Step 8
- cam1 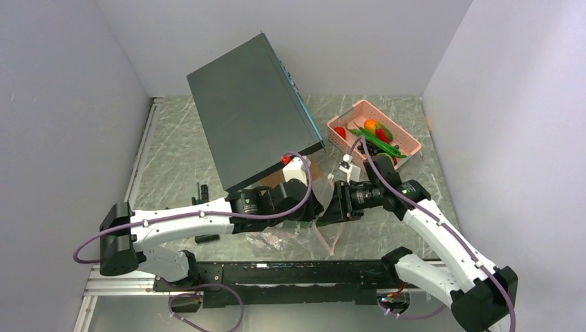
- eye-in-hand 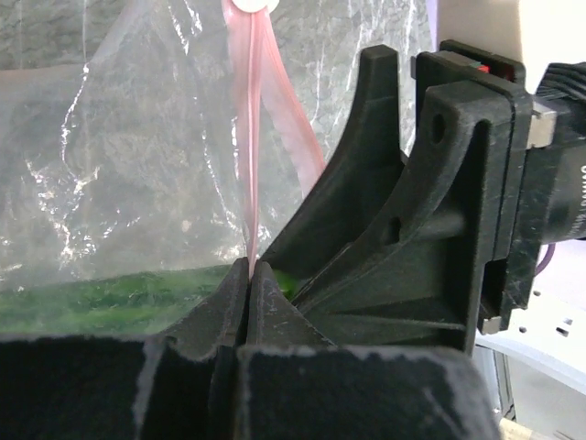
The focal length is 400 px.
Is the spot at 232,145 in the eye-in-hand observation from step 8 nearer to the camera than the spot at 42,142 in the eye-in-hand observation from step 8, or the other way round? the spot at 42,142 in the eye-in-hand observation from step 8
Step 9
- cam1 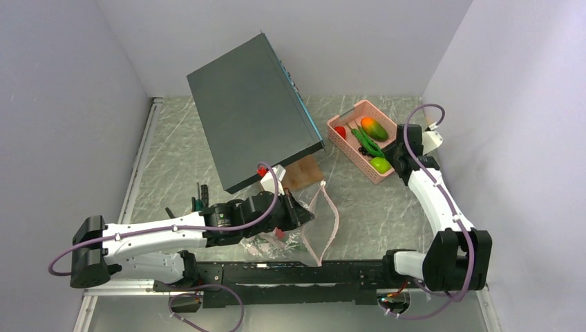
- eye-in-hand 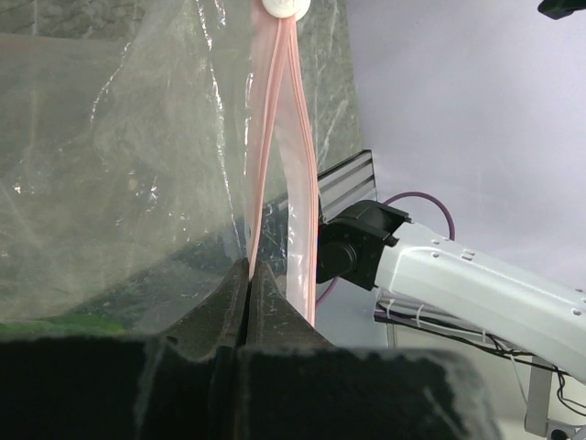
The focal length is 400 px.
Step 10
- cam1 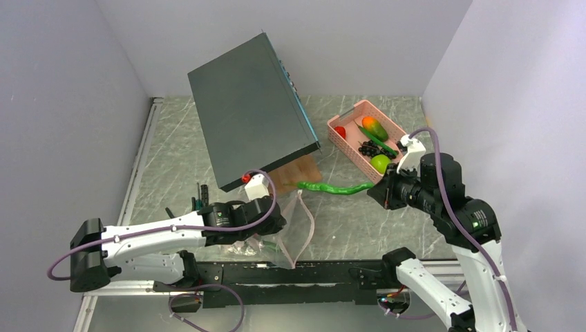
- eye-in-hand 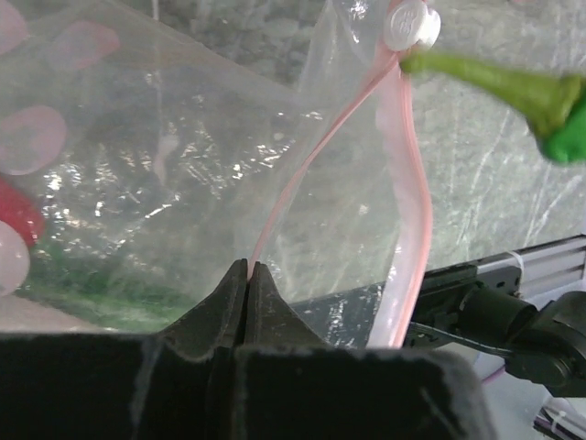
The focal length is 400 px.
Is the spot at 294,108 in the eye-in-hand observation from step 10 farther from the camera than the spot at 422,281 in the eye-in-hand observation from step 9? no
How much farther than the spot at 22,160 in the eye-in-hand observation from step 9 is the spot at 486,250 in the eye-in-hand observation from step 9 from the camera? 393 mm
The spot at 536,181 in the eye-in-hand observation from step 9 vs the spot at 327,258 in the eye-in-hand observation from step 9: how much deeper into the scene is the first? 178 mm
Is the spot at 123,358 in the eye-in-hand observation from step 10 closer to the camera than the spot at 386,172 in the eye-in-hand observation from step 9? yes
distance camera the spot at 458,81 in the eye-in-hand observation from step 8 119 mm
